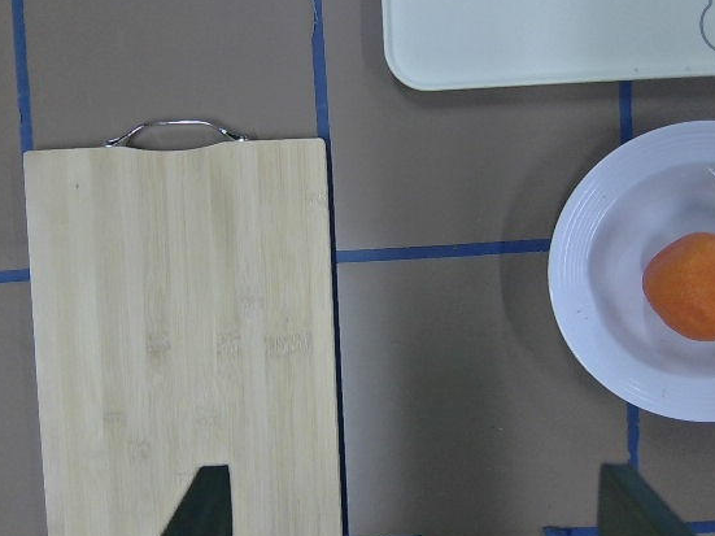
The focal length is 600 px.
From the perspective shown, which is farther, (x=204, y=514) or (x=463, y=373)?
(x=463, y=373)

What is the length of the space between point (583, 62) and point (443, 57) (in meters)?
0.110

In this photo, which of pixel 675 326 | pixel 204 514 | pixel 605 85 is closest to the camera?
pixel 204 514

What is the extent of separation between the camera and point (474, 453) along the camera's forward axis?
1.620ft

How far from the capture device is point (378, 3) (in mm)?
471

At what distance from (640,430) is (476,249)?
0.655 ft

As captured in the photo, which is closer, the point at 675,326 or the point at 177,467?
the point at 675,326

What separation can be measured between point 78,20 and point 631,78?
17.37 inches

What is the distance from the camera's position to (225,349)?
47.8cm

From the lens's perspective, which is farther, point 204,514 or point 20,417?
point 20,417

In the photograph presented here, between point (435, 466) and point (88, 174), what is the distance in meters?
0.364

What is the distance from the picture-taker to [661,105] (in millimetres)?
471

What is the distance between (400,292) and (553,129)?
7.03 inches

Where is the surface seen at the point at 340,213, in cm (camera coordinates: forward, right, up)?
(48.4, -1.4, 4.4)

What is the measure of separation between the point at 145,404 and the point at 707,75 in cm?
51.4

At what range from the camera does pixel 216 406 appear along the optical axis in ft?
1.579

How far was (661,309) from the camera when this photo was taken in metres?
0.443

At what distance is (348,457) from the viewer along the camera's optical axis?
1.630 ft

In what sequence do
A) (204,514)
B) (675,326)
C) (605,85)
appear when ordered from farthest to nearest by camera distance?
(605,85) → (675,326) → (204,514)

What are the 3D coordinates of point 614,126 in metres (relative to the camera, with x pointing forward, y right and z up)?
(0.473, 0.204, 0.113)

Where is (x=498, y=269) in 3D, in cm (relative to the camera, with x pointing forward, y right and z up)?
(48.4, 11.4, -0.1)

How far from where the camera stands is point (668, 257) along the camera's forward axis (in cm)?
44.6

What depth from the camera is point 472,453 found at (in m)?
0.494
